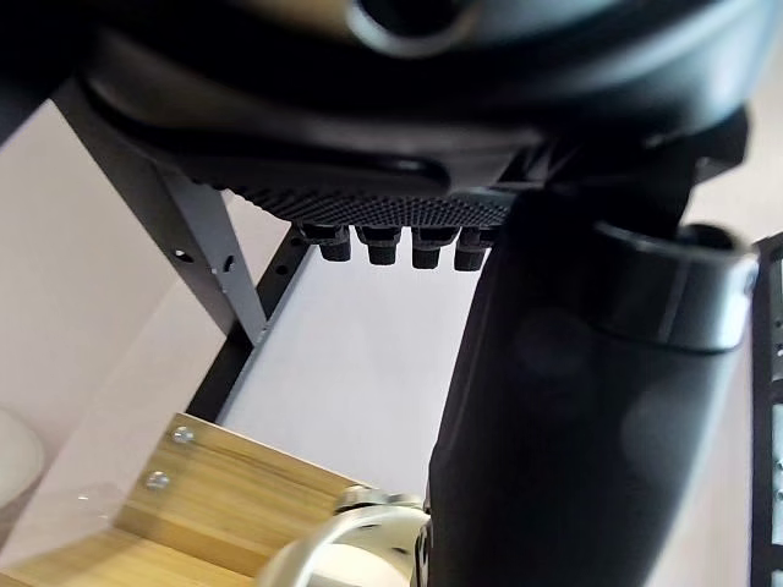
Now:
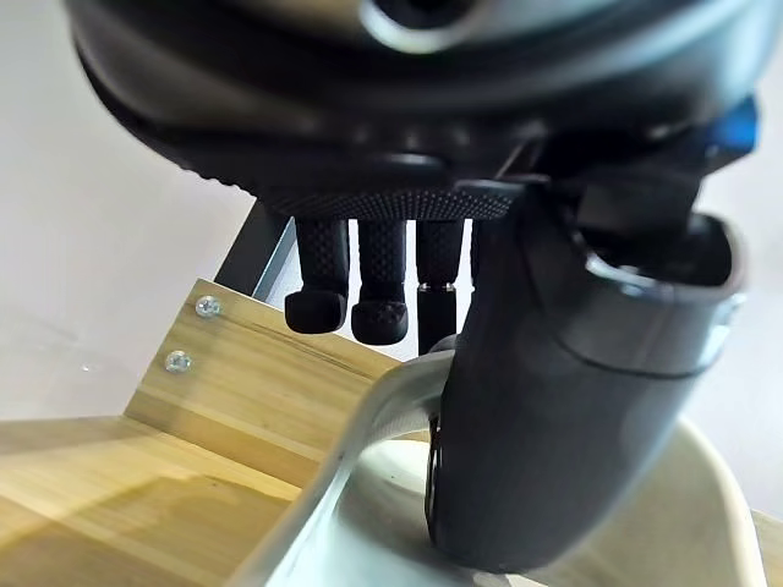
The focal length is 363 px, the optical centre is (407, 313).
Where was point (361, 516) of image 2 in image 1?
out of view
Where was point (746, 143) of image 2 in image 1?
on the gripper
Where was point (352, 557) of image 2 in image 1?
out of view
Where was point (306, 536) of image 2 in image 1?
out of view
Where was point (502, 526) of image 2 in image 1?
out of view
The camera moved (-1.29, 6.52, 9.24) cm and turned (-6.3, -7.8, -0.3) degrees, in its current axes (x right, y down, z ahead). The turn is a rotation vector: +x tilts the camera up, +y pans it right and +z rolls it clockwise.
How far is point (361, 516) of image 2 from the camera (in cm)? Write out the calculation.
Match in image 1: out of view, so can't triangulate
Estimated depth ≈ 10.4 cm
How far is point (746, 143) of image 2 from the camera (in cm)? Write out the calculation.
Match in image 1: it moves with the camera, so can't triangulate
Estimated depth ≈ 4.5 cm
